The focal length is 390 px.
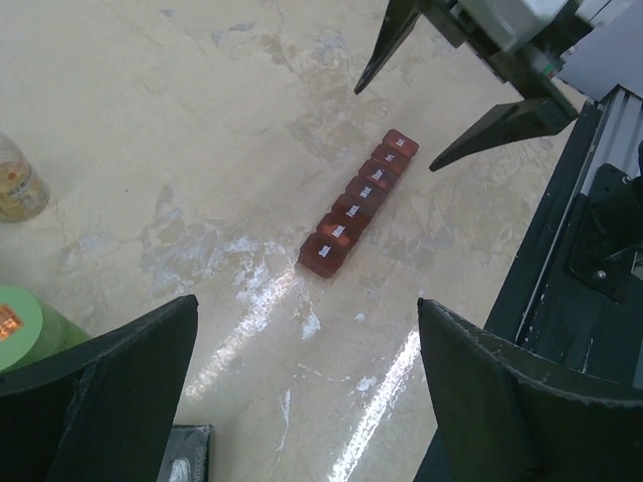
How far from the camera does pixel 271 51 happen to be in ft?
1.644

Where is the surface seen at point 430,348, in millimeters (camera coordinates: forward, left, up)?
(132, -35, -35)

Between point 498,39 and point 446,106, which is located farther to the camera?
point 446,106

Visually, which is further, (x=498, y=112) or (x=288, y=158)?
(x=288, y=158)

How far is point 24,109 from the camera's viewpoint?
39.1cm

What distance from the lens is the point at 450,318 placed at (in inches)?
4.67

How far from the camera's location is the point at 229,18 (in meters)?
0.514

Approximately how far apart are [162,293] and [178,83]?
253 millimetres

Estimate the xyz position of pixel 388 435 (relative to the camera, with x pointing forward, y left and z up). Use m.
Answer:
(0.326, -0.050, -0.160)

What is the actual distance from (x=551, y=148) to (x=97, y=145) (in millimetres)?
556

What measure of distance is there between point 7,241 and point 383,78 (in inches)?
17.86

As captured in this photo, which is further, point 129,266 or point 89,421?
point 129,266

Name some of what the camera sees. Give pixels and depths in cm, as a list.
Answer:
- strip (361, 201): 39.7 cm

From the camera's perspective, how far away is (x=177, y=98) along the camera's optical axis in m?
0.436

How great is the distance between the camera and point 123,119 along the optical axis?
0.409m

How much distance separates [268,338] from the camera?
0.340 metres

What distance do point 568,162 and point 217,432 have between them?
1.763ft

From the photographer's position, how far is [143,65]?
0.448 metres
